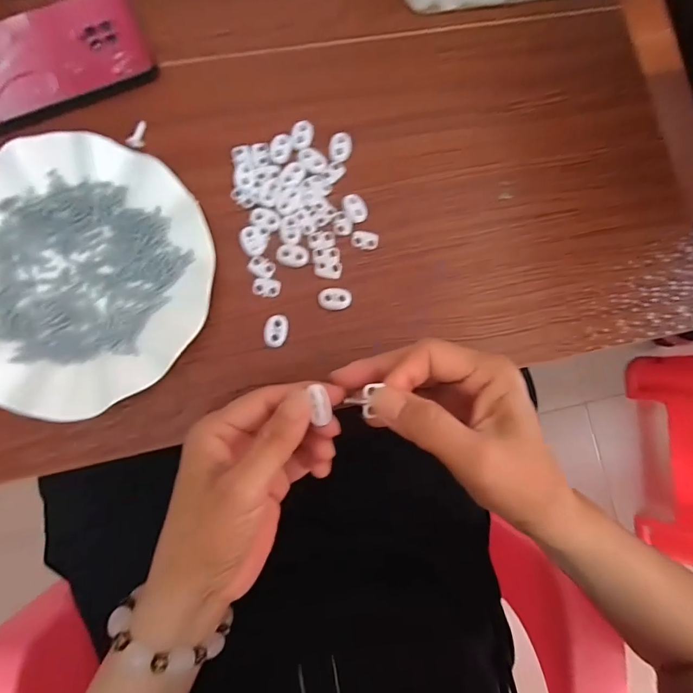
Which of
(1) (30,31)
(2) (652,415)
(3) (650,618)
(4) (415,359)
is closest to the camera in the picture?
(4) (415,359)

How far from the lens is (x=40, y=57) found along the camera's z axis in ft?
1.032

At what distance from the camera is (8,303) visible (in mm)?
295

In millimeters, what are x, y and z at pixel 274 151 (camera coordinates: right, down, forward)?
(-55, -150, 332)

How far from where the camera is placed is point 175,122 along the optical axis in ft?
1.112

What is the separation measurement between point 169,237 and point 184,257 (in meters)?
0.019

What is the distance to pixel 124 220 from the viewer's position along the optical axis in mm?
306

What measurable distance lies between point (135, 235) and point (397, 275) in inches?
7.54

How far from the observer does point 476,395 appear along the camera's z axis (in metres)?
0.229

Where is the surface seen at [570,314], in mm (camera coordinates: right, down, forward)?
(175, -25, 338)

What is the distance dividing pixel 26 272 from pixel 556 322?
1.284ft

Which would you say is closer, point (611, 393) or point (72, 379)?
point (72, 379)

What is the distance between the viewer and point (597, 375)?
0.904 meters

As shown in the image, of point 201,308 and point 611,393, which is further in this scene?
point 611,393

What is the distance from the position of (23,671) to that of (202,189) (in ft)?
1.220

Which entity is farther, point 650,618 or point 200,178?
point 200,178

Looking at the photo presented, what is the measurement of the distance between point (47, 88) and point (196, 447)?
0.958 feet

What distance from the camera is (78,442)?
0.980 feet

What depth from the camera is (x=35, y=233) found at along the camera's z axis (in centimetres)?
30.5

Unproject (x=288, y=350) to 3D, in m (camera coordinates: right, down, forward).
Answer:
(-0.042, 0.003, 0.315)

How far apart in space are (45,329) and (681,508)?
966 millimetres

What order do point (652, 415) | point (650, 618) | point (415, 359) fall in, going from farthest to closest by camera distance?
point (652, 415) > point (650, 618) > point (415, 359)

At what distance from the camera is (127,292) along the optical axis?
0.999 feet
